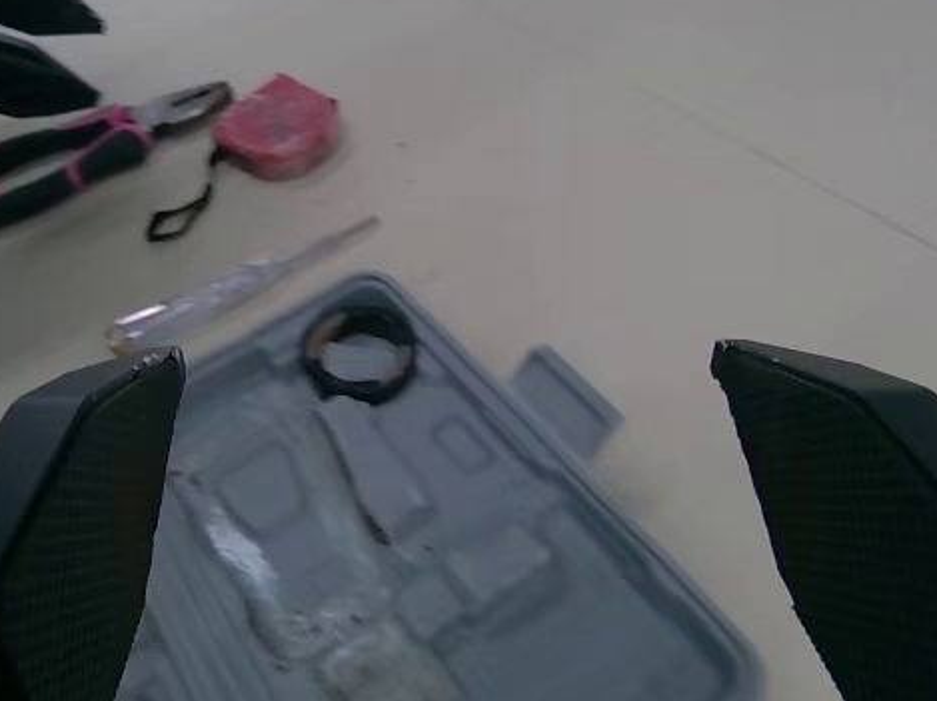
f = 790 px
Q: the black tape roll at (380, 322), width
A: about 4.4 cm
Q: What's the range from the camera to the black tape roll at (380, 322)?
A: about 31.1 cm
